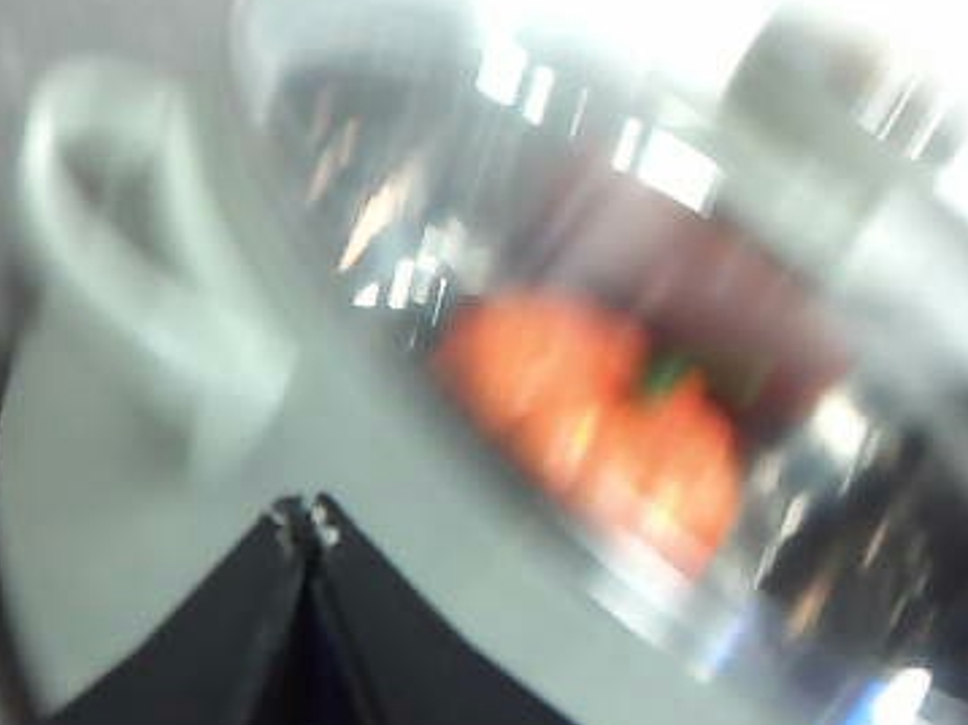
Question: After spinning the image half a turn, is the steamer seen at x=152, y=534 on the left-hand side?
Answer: no

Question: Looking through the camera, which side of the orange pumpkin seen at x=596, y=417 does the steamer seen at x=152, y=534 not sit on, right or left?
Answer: right

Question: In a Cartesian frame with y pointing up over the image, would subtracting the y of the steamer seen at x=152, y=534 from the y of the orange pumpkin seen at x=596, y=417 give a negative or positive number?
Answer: positive

